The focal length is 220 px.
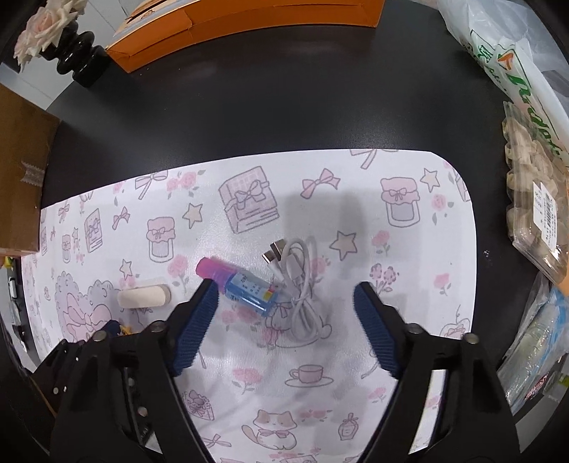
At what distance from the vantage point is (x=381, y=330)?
74 millimetres

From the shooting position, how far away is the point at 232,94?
167 mm

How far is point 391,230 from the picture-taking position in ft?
0.46

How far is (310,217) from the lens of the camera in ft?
0.49

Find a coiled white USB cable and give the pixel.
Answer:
[298, 281]

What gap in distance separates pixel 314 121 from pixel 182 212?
0.12 metres

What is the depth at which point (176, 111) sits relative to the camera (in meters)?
0.17

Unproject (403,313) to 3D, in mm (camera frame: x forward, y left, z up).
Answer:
(134, -86, -63)

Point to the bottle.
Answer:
(242,284)

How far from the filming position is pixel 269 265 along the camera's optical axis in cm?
14.8

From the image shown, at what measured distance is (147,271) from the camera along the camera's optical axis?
15.8cm

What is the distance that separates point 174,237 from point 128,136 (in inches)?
5.27

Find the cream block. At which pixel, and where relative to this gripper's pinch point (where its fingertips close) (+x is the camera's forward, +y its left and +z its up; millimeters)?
[144,296], offset (18, 117, -22)

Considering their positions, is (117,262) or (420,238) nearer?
(420,238)

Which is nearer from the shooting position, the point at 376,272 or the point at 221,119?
the point at 376,272

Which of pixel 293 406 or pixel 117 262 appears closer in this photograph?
pixel 293 406

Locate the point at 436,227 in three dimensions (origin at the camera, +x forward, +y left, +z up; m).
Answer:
(0.137, -0.114, -0.001)

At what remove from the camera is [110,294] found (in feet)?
0.53

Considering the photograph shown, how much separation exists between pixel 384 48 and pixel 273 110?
150 millimetres
